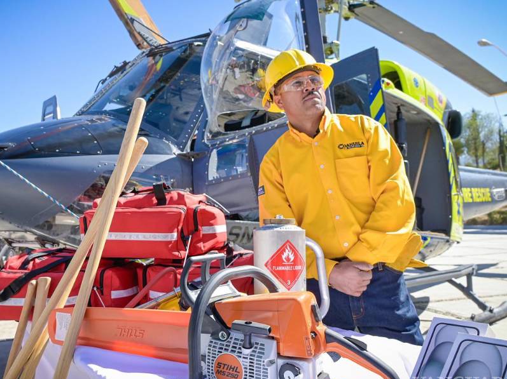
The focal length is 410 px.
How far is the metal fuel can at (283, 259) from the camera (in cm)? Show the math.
Opposite edges: (284, 218), (285, 290)
Actual size ≈ 24.7 cm
Size in the image = √((285 - 284)² + (290 - 218)²) = 72 px
Distance from the camera = focal length × actual size / size in the image = 410 × 24.7 / 72 = 140.7 cm
